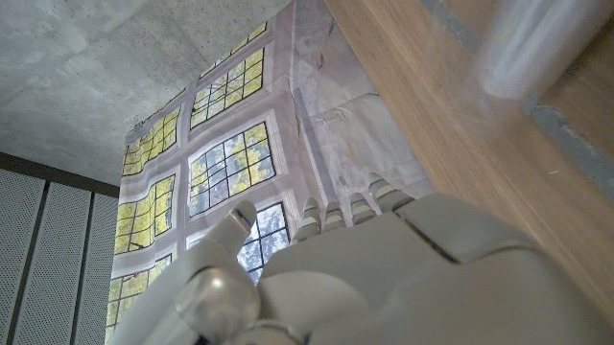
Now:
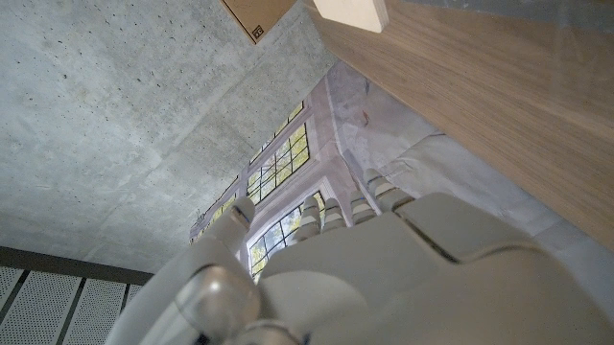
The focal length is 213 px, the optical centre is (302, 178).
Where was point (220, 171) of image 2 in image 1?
[164, 77]
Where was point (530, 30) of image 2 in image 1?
[430, 20]
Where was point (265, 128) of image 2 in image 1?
[222, 42]
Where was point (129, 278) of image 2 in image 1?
[50, 176]
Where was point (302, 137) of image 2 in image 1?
[258, 63]
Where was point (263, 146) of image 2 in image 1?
[216, 61]
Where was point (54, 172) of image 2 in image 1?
out of view
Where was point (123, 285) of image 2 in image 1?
[40, 180]
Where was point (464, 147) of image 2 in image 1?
[388, 110]
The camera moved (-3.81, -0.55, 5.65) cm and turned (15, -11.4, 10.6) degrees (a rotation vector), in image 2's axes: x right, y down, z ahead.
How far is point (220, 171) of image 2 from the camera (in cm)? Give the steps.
In image 1: (164, 77)
Lens distortion: small, but non-square pixels can throw off triangulation
Depth by eye ≈ 103.2 cm
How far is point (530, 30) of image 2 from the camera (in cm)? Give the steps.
In image 1: (430, 20)
Lens distortion: small, but non-square pixels can throw off triangulation
Depth by eye ≈ 19.2 cm
